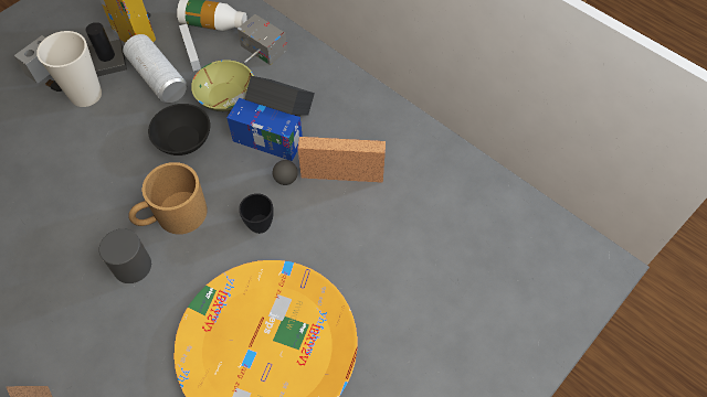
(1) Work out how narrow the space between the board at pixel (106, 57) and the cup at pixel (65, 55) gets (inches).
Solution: Approximately 0.4 inches
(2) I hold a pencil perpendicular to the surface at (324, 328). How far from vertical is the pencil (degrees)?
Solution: Approximately 2°
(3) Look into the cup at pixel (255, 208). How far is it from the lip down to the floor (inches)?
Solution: Approximately 1.8 inches
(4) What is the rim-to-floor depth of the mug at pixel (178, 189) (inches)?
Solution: Approximately 2.9 inches
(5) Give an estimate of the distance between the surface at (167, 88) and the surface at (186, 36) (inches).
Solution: Approximately 5.4 inches
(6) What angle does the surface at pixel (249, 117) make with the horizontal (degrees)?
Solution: Approximately 1°
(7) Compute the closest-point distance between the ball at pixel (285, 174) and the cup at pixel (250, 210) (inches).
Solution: Approximately 1.8 inches
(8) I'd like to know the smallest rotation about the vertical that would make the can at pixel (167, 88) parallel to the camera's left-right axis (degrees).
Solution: Approximately 52°
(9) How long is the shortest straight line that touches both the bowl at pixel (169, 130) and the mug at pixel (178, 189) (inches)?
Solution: Approximately 2.0 inches
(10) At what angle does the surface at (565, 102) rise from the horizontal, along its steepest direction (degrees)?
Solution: Approximately 90°
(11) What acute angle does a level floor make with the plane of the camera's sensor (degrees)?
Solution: Approximately 31°
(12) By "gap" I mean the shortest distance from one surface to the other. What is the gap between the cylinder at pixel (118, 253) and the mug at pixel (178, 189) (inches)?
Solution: Approximately 0.9 inches
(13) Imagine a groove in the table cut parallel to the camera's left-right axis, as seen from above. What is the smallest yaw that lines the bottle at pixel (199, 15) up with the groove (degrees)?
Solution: Approximately 13°
